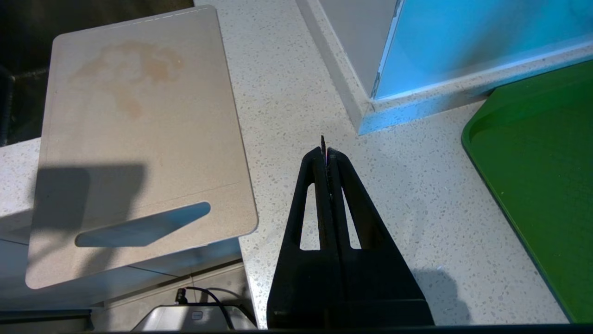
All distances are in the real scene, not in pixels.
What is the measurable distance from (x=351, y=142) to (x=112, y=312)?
1152mm

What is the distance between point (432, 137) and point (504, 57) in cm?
11.7

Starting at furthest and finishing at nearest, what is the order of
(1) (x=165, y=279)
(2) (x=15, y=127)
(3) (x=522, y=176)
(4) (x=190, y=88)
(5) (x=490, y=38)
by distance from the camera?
1. (1) (x=165, y=279)
2. (2) (x=15, y=127)
3. (4) (x=190, y=88)
4. (3) (x=522, y=176)
5. (5) (x=490, y=38)

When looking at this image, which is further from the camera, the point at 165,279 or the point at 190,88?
the point at 165,279

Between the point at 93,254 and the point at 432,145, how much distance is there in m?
0.414

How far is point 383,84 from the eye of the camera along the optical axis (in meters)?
0.318

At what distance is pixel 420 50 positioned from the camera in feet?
0.940

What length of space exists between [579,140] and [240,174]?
41.7 cm

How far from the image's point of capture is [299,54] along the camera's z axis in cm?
43.4

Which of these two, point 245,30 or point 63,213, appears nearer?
point 63,213

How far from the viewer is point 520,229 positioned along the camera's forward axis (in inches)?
12.36

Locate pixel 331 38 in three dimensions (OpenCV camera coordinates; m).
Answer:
(0.042, -0.170, 0.384)

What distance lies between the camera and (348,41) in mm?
348

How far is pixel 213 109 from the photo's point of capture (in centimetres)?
39.8

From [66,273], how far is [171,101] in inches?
9.29

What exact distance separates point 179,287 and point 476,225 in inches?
41.83

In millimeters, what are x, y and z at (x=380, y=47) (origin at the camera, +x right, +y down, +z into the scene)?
(77, -115, 278)

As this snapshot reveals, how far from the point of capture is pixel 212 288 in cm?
108.2

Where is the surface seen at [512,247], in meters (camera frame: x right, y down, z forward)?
(0.229, 0.083, 0.315)

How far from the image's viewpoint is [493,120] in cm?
36.4

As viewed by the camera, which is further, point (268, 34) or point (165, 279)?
point (165, 279)

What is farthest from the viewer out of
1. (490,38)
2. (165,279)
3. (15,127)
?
(165,279)

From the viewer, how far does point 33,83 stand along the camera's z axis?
0.714 m
